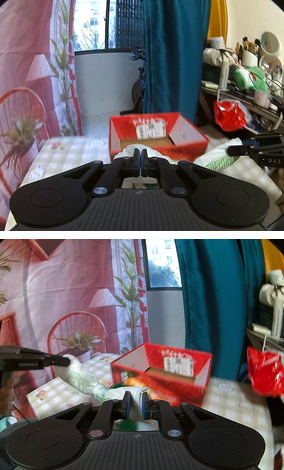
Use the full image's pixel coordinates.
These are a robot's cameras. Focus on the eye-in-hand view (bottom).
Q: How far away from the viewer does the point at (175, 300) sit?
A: About 1.846 m.
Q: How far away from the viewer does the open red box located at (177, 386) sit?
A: About 0.316 m.
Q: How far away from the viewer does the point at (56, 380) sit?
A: About 0.587 m.
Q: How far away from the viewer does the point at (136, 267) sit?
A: About 0.904 m.
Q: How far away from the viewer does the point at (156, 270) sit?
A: About 1.818 m.
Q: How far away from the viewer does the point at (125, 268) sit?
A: About 0.821 m.
